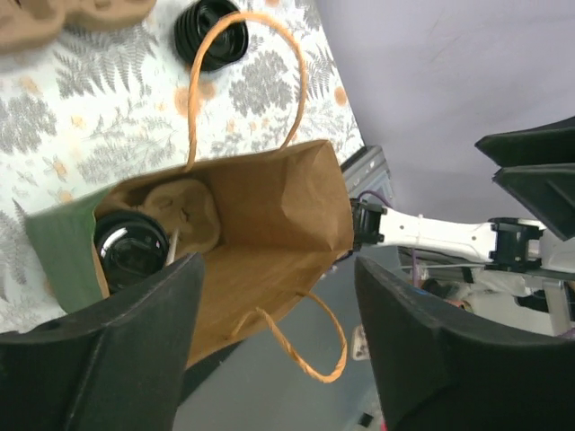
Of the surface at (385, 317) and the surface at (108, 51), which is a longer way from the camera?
The surface at (108, 51).

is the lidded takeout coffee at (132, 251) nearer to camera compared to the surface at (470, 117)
Yes.

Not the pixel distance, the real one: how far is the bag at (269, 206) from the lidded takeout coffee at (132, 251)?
Approx. 0.147 meters.

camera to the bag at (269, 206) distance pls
Approx. 0.388 meters.

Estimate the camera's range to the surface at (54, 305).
Approx. 0.403 meters.

